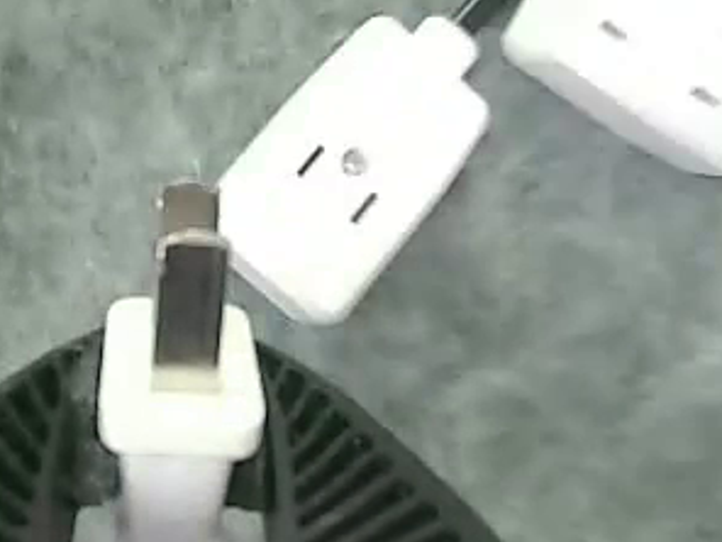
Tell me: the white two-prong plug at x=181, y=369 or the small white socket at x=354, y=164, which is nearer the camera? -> white two-prong plug
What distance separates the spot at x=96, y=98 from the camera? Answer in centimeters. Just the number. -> 19.0
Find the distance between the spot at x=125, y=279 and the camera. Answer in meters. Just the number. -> 0.194
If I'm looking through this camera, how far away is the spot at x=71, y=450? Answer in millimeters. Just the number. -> 114
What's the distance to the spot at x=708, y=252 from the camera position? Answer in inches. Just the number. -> 8.6
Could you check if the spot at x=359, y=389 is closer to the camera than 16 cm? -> No
